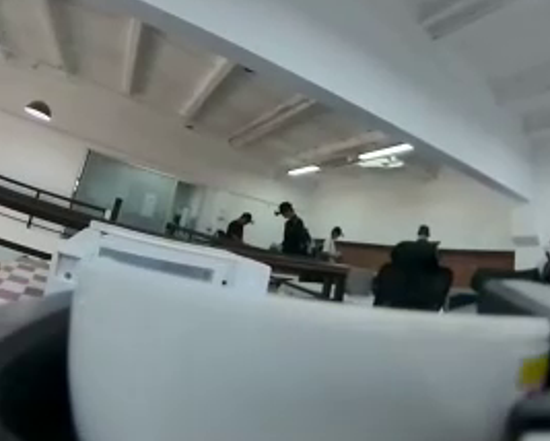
* **the surface at x=217, y=120 distance from viewpoint:** 628 centimeters
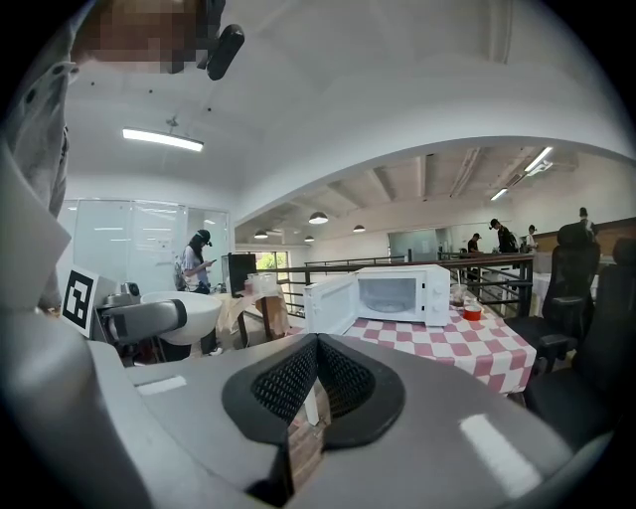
* **the microwave at x=397, y=295 distance from viewpoint:** 83 centimeters
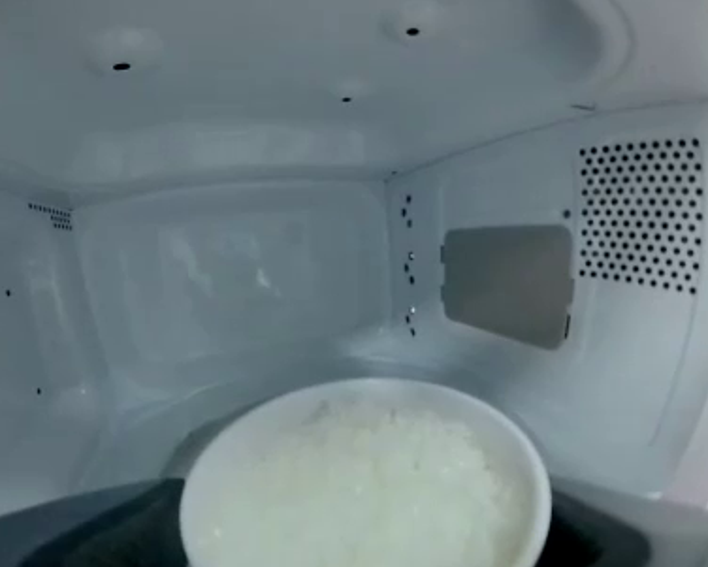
* **the surface at x=575, y=328 distance from viewpoint:** 12 centimeters
